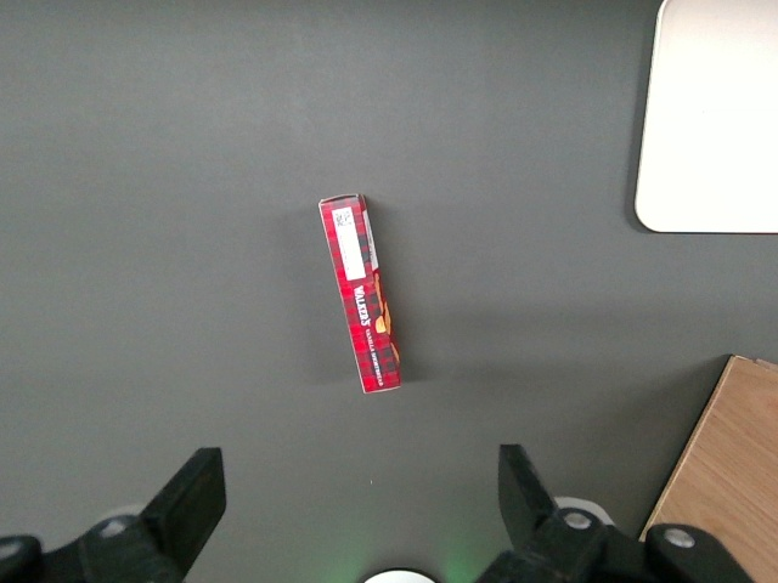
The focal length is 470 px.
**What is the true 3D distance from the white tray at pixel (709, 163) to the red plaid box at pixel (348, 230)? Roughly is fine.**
0.43 m

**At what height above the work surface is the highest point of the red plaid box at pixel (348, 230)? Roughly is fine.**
0.10 m

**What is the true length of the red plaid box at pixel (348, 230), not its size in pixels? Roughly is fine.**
0.21 m

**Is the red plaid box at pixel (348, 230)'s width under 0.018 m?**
no

